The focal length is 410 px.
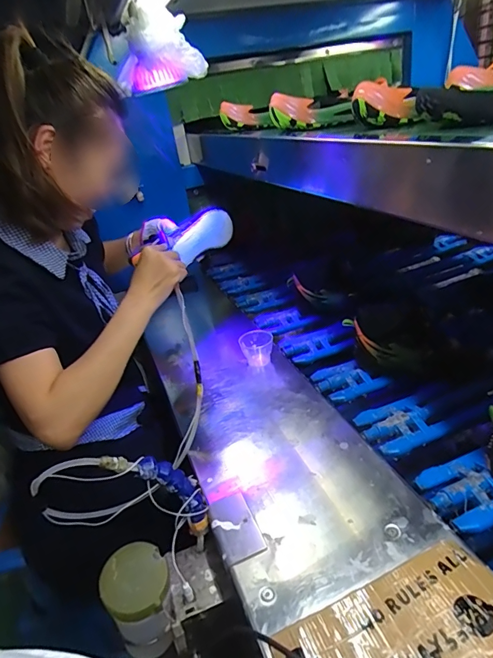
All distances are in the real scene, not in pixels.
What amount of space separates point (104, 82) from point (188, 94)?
544 millimetres

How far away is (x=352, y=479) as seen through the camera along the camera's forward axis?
53.5cm

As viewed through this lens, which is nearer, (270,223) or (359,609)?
(359,609)

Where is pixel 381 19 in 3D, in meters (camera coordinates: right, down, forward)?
(0.434, -0.994, 1.333)

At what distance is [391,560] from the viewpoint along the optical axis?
0.436 metres

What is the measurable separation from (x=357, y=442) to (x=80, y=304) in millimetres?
496

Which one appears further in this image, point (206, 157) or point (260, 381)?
point (206, 157)

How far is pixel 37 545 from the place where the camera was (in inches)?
30.91

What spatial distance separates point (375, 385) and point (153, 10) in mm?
722

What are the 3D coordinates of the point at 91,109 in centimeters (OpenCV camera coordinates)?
(-23.4, -33.1, 62.5)

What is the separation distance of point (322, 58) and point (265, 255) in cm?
61.7

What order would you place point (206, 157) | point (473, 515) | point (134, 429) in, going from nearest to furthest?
point (473, 515), point (134, 429), point (206, 157)

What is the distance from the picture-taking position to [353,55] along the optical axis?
4.258 ft

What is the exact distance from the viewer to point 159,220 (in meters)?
0.903

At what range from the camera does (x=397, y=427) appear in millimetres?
645

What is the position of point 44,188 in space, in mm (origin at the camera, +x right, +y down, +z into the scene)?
(-297, -206, 608)

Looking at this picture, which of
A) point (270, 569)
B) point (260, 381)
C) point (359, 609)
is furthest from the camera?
point (260, 381)

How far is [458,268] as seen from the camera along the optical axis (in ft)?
3.775

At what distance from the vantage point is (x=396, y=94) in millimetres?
582

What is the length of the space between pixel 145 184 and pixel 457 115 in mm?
827

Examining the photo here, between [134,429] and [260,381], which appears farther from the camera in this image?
[134,429]

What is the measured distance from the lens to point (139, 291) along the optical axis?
0.633m

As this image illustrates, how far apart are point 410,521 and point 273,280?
0.832 metres
